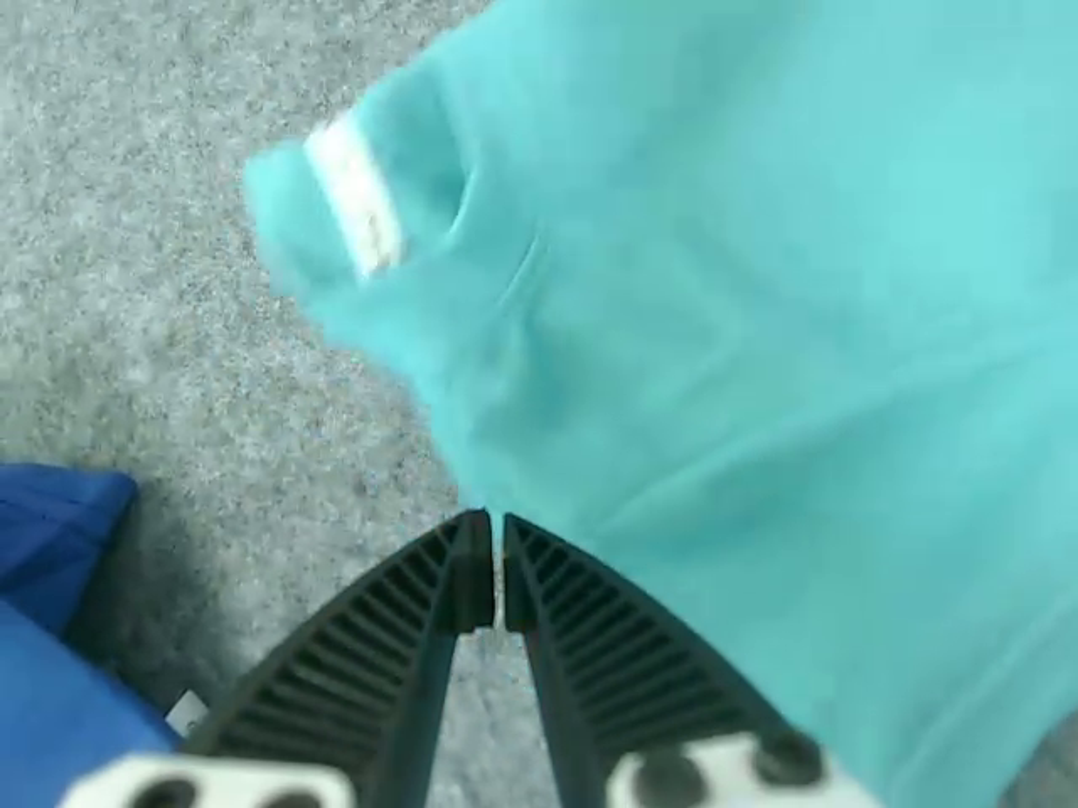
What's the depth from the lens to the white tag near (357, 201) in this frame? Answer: The camera is 18.2 cm from the white tag near (357, 201).
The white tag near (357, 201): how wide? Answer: I'd say 1.5 cm.
